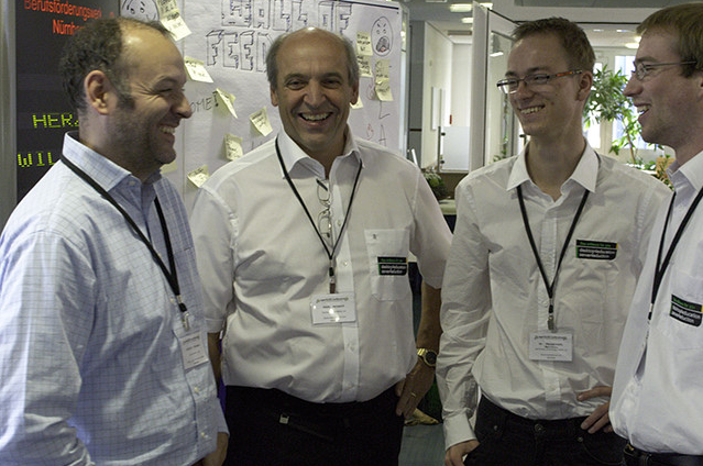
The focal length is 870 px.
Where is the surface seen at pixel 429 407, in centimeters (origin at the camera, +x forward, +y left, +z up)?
(506, -46, -101)

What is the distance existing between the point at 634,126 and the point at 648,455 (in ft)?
20.0

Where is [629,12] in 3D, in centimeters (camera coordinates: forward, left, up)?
(600, -196, 155)

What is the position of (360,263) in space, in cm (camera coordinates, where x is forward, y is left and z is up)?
(205, -2, -7)

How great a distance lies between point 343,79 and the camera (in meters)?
2.00

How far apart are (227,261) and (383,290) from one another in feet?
1.21

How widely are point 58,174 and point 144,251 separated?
7.7 inches

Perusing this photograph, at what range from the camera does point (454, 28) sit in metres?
11.9

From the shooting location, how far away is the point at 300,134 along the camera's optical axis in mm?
2009

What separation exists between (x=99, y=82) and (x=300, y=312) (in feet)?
2.33

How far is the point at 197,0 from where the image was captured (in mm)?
3163

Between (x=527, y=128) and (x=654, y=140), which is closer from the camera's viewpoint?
(x=654, y=140)

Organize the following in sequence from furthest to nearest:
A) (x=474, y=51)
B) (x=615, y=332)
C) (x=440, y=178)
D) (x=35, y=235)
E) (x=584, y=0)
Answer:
(x=440, y=178), (x=584, y=0), (x=474, y=51), (x=615, y=332), (x=35, y=235)

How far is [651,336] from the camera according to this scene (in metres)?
1.51

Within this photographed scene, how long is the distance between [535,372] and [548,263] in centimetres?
25

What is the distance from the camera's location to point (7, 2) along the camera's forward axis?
2.25 meters

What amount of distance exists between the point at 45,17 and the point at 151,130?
1015 mm

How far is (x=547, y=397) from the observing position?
186cm

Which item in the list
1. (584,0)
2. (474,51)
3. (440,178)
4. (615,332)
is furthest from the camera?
(440,178)

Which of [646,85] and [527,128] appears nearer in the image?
[646,85]

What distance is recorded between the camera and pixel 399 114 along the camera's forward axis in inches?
155

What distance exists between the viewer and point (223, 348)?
79.4 inches

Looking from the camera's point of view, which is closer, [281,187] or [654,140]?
[654,140]
